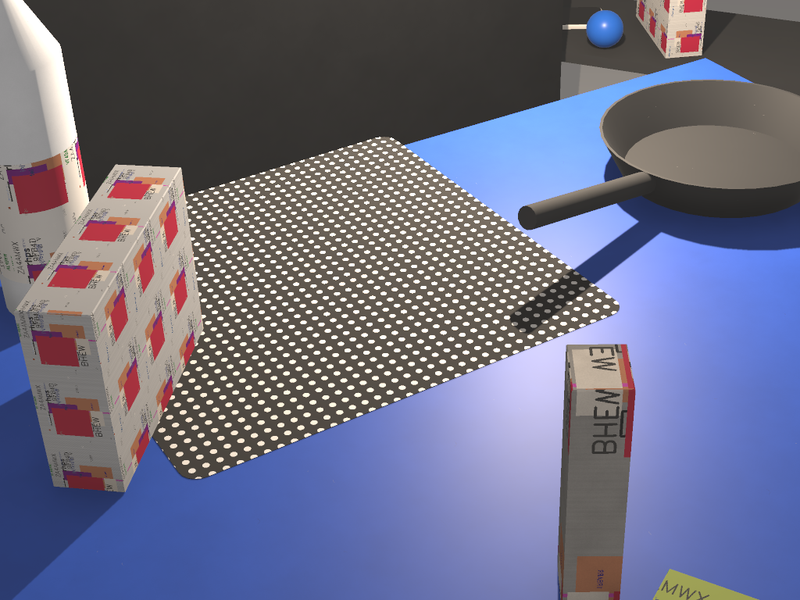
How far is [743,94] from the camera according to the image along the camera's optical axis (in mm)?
1453

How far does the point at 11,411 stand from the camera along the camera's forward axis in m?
1.098

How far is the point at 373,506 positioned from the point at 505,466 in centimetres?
10.6

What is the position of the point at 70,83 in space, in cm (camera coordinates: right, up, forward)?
(-37.7, 24.7, 157.0)

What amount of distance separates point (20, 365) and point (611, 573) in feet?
1.782

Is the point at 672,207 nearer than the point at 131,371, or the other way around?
the point at 131,371

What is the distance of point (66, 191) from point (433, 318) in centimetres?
32.8

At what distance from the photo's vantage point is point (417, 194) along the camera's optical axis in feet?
4.489

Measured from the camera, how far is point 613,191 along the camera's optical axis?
1.257 meters

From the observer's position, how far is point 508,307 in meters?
1.195

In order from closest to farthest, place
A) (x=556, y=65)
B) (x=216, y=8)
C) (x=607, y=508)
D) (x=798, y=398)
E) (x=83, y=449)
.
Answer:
(x=607, y=508)
(x=83, y=449)
(x=798, y=398)
(x=216, y=8)
(x=556, y=65)

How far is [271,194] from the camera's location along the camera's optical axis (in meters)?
1.378

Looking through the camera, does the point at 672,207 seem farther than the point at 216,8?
No

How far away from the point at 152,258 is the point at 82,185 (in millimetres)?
168

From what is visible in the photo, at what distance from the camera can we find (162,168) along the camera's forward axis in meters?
1.095

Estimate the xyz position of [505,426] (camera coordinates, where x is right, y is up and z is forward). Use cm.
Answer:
(8.1, -9.8, 106.1)

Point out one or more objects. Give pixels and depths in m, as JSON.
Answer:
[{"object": "box", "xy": [112, 327], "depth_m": 0.963}]

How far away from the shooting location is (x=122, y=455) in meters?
0.999
